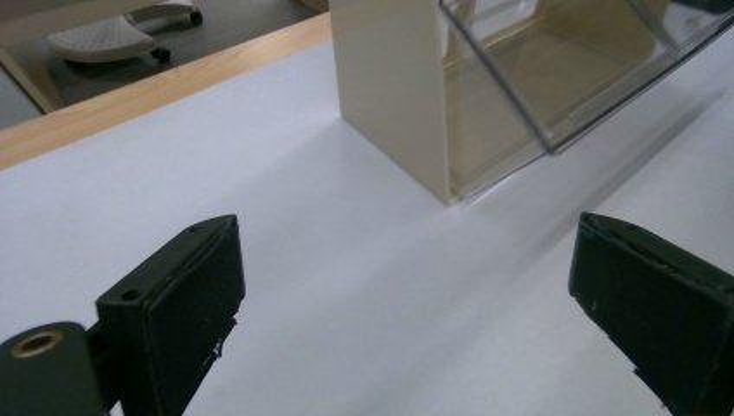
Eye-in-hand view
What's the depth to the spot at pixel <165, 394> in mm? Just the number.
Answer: 63
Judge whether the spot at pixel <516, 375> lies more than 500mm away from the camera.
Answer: no
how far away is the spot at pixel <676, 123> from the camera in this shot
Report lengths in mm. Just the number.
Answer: 300
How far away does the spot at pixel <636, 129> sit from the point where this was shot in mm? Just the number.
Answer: 297
